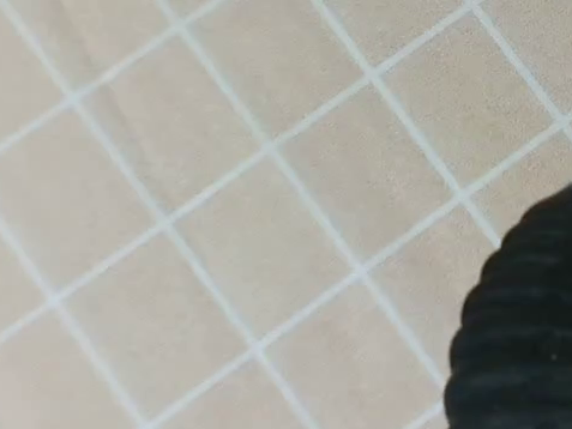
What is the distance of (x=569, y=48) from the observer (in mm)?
328

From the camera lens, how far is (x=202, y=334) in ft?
1.10

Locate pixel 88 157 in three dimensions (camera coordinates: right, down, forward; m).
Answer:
(-0.059, -0.017, 0.344)

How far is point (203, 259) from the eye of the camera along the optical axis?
33.6 cm

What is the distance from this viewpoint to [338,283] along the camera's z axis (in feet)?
1.08

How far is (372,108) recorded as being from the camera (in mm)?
334

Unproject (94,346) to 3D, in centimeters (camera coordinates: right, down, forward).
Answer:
(-5.7, 4.0, 33.9)

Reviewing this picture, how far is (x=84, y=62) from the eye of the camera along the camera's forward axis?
1.136 ft

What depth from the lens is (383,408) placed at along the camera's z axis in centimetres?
32.6

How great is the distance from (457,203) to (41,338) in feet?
0.43

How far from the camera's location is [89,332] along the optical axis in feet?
1.11

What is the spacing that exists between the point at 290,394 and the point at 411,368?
37mm

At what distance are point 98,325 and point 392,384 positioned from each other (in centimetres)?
9.0

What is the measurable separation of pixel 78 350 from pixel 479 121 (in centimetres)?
13.9

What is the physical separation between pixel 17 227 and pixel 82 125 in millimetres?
36

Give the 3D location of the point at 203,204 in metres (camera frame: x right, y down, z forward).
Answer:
(-0.025, -0.003, 0.338)

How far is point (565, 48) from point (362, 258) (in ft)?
0.30

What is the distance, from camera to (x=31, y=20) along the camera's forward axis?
1.147 feet
